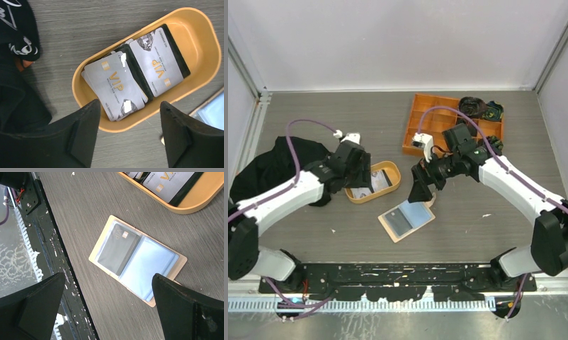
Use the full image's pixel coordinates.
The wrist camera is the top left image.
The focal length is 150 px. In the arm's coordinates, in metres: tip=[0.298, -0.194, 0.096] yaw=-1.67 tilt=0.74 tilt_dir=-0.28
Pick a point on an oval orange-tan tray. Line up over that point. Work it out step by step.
Oval orange-tan tray: pixel (208, 45)
Where the gripper would land: (122, 91)
Offset right in the picture ≈ 0.114 m
Offset up in the picture ≈ 0.064 m
Picture right, in the arm's axes = (cos(yaw), sin(yaw)) = (cos(-1.67), sin(-1.67)) = (-0.099, -0.995)
Picture up, in the arm's axes = (-sin(yaw), cos(yaw)) = (0.995, -0.099)
Move = offset right × picture right + offset up × picture up = 0.114 × (-0.099, -0.995) + 0.064 × (0.995, -0.099) = (0.052, -0.120) m
Target = tip + move = (0.298, -0.194) + (0.052, -0.120) = (0.350, -0.314) m
Distance to move = √(0.052² + (-0.120)²) = 0.131 m
Lined up before the move (within 0.02 m)? 0.131 ≥ 0.02, so no
